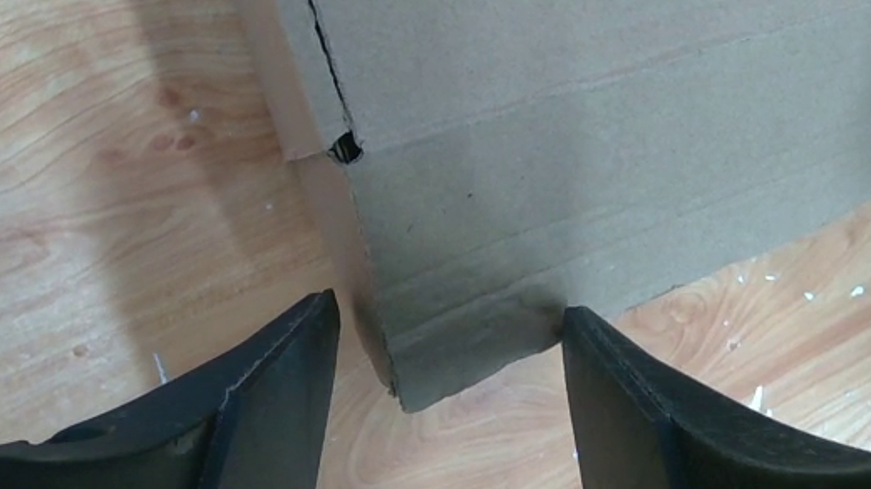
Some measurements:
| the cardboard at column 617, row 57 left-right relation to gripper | right |
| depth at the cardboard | 0.149 m |
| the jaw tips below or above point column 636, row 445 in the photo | above |
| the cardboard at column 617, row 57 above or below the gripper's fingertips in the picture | above |
